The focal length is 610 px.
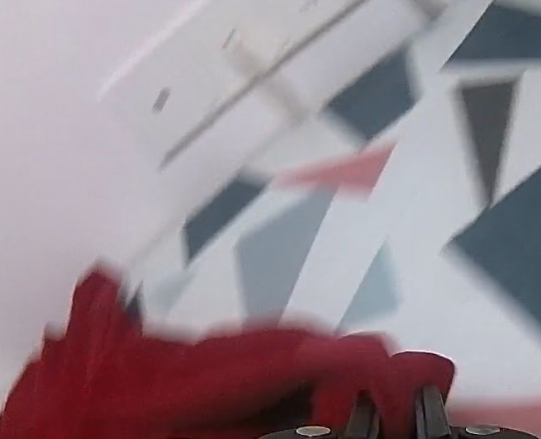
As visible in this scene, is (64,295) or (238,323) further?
(64,295)

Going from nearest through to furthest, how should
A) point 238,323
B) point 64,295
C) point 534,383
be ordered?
point 534,383 → point 238,323 → point 64,295

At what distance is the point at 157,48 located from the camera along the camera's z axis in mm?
570

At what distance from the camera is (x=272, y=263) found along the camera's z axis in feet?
1.596

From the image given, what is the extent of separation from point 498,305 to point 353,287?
4.41 inches

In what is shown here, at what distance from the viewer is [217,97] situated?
0.602m

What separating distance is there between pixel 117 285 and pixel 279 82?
0.268m

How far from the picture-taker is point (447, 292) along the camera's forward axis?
346mm

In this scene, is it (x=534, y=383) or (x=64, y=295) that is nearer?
(x=534, y=383)

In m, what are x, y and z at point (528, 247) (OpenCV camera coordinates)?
(0.146, 0.015, 0.328)

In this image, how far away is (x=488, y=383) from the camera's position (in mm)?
288

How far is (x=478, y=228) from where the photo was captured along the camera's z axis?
0.364 m

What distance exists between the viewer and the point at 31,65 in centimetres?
55.1

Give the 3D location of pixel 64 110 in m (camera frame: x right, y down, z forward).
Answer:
(-0.206, -0.106, 0.578)

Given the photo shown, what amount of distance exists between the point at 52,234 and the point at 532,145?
0.481m

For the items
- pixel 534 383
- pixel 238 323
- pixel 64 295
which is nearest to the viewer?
pixel 534 383

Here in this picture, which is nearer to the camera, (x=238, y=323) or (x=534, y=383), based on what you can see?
(x=534, y=383)

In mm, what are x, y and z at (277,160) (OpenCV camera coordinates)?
(6, -57, 598)

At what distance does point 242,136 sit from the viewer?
0.626 metres

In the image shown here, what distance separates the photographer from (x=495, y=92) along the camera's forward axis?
44.5 cm

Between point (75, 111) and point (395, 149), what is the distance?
0.313m

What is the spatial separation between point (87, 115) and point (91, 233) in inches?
5.02

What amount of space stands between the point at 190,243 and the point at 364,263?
0.779 ft
